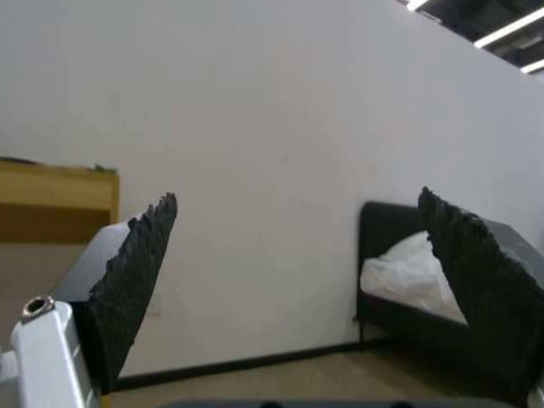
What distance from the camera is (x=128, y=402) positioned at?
4.642 ft

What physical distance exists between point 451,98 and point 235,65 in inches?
81.97

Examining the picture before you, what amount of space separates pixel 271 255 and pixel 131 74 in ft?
3.61

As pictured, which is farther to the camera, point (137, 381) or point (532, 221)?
point (532, 221)

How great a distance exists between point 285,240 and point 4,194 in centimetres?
137.3

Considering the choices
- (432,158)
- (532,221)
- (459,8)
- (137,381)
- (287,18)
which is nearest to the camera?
(137,381)

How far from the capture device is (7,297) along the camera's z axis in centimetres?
135.4

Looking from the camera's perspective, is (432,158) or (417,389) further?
(432,158)

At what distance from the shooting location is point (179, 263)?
165.4cm

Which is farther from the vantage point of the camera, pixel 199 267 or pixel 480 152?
pixel 480 152

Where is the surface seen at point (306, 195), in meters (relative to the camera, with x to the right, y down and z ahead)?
(0.238, -0.044, 2.022)

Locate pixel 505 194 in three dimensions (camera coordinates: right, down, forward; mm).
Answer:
(2434, -72, 3060)

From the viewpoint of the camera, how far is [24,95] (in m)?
1.38

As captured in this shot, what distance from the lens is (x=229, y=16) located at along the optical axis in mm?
1825

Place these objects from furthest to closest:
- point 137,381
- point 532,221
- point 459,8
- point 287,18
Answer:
point 459,8, point 532,221, point 287,18, point 137,381

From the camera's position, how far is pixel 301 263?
6.513 ft

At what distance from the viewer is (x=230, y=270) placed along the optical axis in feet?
5.82

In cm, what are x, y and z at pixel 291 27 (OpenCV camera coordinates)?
(13.4, -89.7, 201.0)

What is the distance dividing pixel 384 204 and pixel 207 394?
1607 mm

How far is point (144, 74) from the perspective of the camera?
1.60 meters

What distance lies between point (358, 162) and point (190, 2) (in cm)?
138.4

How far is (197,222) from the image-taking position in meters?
1.70

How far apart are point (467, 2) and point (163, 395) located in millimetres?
6207
